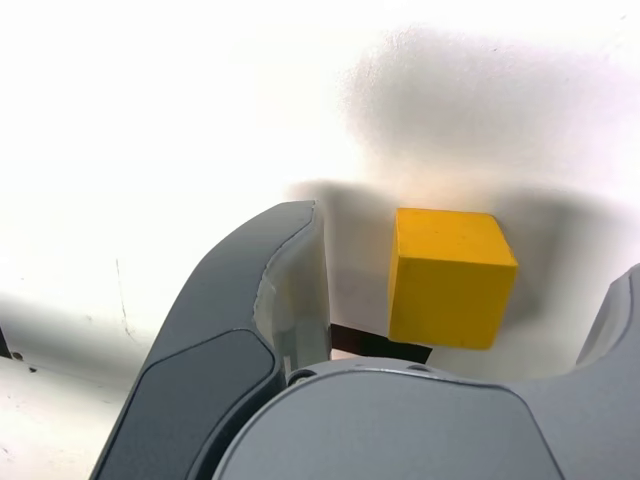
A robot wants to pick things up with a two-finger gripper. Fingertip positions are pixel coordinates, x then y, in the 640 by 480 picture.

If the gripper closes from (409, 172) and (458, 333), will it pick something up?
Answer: Yes

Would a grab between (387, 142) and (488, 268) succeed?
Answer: No

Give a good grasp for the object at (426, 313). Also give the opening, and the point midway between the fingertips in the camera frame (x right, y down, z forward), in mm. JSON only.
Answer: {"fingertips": [[361, 259], [524, 264]], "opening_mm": 68, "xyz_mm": [53, 9, 167]}

